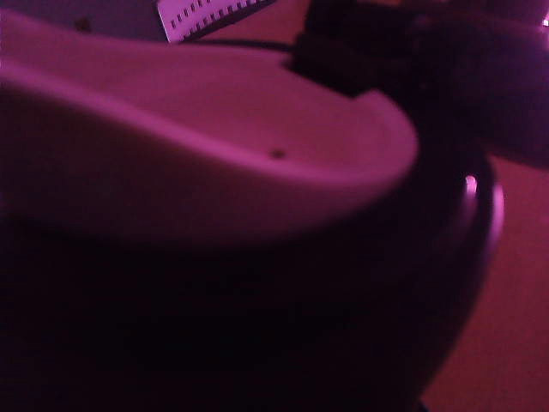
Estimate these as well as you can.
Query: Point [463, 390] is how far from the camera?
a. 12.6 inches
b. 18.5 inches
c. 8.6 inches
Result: c
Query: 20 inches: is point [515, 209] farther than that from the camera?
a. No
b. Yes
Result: a
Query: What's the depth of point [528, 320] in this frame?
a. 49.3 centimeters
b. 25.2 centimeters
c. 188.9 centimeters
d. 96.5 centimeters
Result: b
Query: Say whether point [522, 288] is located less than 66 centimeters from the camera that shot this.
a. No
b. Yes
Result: b
